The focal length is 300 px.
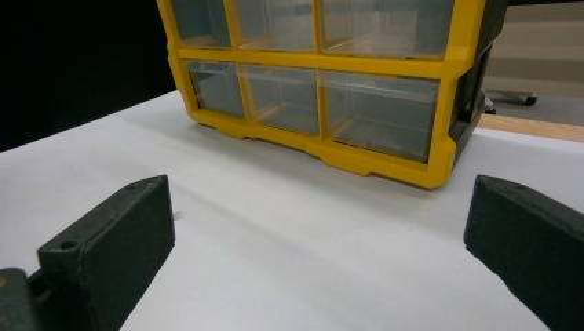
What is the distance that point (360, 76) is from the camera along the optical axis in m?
0.27

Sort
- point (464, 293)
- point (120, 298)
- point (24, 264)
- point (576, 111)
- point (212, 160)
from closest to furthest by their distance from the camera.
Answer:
1. point (120, 298)
2. point (464, 293)
3. point (24, 264)
4. point (212, 160)
5. point (576, 111)

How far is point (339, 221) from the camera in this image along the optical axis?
260mm

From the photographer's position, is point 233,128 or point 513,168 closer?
point 513,168

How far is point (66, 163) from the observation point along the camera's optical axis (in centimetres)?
41.4

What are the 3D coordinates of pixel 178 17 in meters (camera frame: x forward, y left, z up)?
(0.403, 0.152, 0.202)

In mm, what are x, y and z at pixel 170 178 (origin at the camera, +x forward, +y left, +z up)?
(350, 142, -15)

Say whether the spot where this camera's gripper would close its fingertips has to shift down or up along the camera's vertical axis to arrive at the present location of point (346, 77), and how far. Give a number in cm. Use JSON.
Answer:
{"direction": "up", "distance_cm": 9.0}

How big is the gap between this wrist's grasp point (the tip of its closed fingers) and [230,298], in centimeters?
13.6

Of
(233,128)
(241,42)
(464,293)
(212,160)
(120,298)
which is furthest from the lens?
(233,128)

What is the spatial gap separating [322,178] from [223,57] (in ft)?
0.65

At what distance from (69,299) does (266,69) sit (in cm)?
31.1

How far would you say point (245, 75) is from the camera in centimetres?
35.8

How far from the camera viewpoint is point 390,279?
8.11 inches

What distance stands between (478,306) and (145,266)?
0.641 feet

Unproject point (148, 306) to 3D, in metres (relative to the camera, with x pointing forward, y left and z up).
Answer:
(0.208, 0.100, -0.098)

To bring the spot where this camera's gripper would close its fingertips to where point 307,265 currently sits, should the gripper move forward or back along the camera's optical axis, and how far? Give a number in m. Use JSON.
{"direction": "forward", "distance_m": 0.111}

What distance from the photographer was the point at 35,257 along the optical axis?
0.855 ft

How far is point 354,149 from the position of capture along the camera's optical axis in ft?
1.03

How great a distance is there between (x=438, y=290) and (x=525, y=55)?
1.19 m

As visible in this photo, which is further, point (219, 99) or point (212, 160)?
point (219, 99)

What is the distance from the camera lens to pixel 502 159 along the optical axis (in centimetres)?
31.3

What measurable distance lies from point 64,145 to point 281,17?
0.41 meters

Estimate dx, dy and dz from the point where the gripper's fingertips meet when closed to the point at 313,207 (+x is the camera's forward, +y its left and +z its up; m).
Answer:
(0.167, -0.012, -0.030)

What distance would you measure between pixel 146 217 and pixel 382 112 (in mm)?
247

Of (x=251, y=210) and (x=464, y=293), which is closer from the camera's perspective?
(x=464, y=293)

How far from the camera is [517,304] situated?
0.18m
